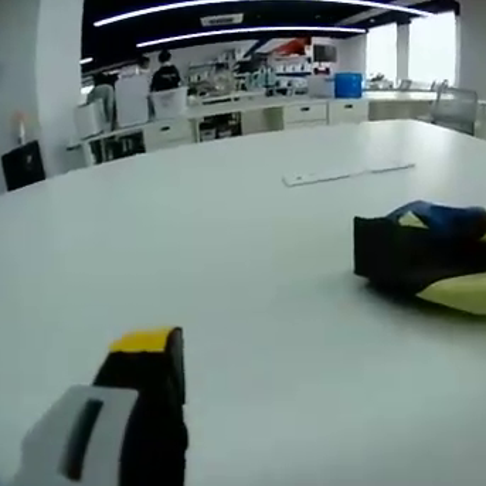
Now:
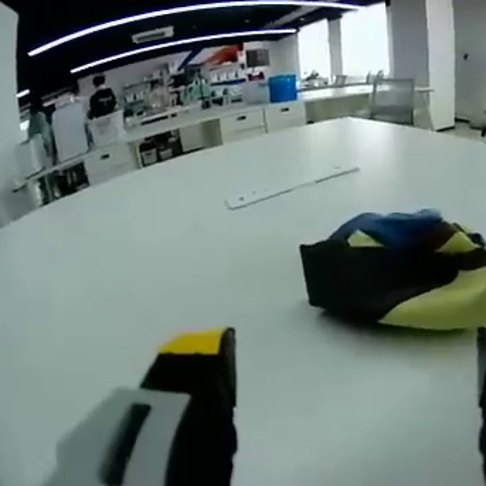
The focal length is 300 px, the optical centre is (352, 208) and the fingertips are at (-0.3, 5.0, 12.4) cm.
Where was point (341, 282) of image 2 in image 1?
[387, 255]
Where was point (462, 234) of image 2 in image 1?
out of view
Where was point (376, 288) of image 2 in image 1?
[419, 266]
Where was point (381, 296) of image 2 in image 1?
[423, 273]
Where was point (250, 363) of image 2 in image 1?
[281, 331]
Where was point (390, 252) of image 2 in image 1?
[435, 235]
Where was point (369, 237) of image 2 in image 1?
[418, 219]
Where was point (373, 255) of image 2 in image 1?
[420, 236]
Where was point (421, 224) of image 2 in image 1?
[467, 213]
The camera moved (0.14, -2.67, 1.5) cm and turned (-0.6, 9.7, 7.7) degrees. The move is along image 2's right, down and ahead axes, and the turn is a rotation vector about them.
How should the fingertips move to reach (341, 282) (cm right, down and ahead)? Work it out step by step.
Same point in image 1: (387, 255)
Lens distortion: small
Without the rotation = (387, 255) rotated by (0.6, -9.7, -7.7) degrees = (342, 250)
Parallax in y = 250 - 282 = -32 px
Pixels from centre = 250 - 208 = 42 px
Depth = (focal length * move down - pixels from centre * move ahead) / parallax = (300 * (-2.67) - 42 * 1.5) / (-32) = (-801 - 63) / (-32) = -864 / (-32) = 27.0 cm
Right of the camera = (x - centre x) * depth / focal length = (341 - 352) * 27.0 / 300 = -1.0 cm
Down from the camera = (y - centre y) * depth / focal length = (282 - 208) * 27.0 / 300 = 6.7 cm
From the fingertips = (right, down, depth) - fingertips = (-1.0, 6.7, 27.0) - (-0.3, 5.0, 12.4) = (-0.7, 1.7, 14.6) cm
Would closing now pinch that exact spot? no
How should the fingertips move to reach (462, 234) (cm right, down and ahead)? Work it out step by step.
Same point in image 1: out of view, so can't triangulate
Depth ≈ 25.5 cm
Right of the camera ≈ 9.8 cm
Down from the camera ≈ 2.4 cm
From the fingertips = (right, down, depth) - fingertips = (9.8, 2.4, 25.5) - (-0.3, 5.0, 12.4) = (10.1, -2.6, 13.1) cm
Would closing now pinch that exact spot? no
